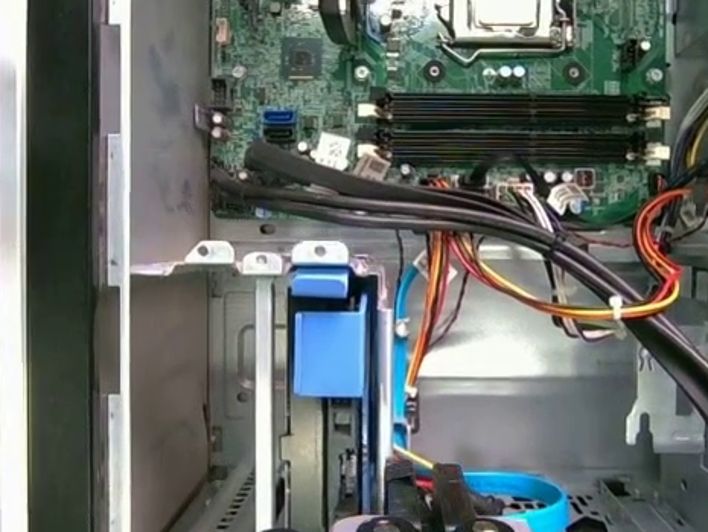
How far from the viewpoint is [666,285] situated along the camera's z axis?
0.808ft

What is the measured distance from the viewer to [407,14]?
321 millimetres

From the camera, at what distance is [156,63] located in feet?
0.861

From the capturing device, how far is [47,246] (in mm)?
176

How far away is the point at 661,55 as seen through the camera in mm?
313

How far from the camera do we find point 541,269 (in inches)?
13.34

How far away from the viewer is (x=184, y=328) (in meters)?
0.309

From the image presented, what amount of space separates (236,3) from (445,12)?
0.372 ft

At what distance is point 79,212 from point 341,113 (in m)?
0.180

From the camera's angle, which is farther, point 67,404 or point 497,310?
point 497,310

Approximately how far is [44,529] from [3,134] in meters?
0.264

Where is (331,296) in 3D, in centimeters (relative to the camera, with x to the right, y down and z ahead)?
(-0.7, 0.9, 18.5)

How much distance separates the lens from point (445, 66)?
0.321 m

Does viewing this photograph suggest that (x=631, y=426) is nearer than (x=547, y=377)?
Yes

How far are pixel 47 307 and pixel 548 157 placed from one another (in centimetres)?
24.3

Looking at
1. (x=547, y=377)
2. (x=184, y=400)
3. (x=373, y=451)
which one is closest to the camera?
(x=373, y=451)

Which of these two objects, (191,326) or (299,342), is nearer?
(299,342)

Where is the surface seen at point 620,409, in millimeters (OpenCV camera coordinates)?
(153, 82, 338)

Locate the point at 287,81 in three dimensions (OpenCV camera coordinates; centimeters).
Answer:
(-3.6, -10.0, 32.7)

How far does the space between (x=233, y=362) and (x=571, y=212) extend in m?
0.205

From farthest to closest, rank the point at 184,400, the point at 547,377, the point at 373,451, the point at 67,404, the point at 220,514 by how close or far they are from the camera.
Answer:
1. the point at 547,377
2. the point at 184,400
3. the point at 220,514
4. the point at 373,451
5. the point at 67,404

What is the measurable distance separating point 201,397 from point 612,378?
230 mm

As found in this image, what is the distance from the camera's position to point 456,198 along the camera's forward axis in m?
0.261
